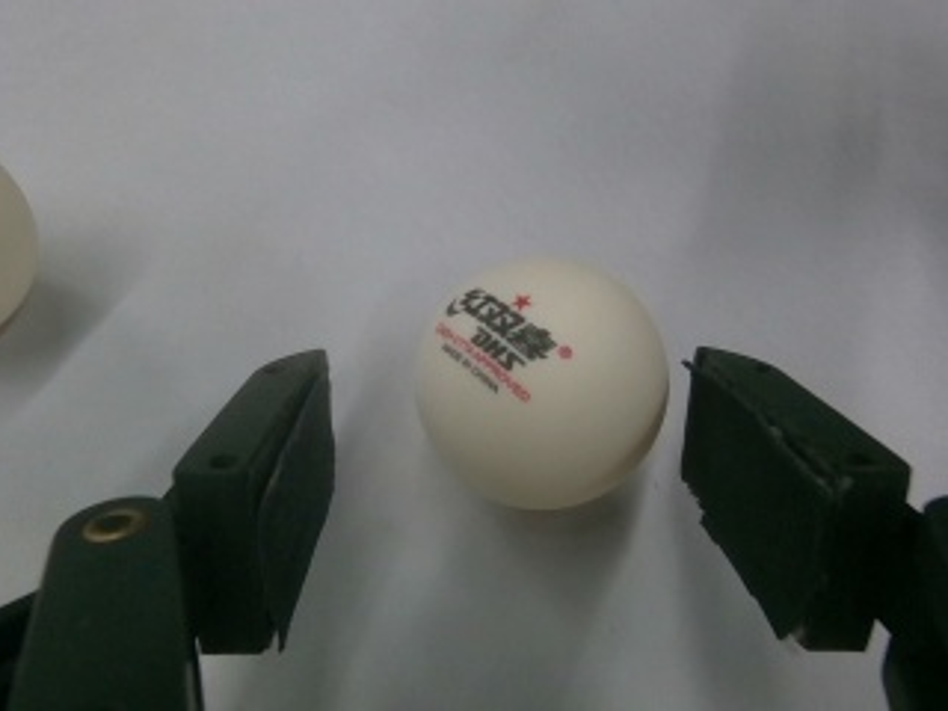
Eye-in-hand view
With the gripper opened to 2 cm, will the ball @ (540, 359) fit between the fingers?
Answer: nope
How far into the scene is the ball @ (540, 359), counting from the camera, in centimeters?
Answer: around 8.4 cm
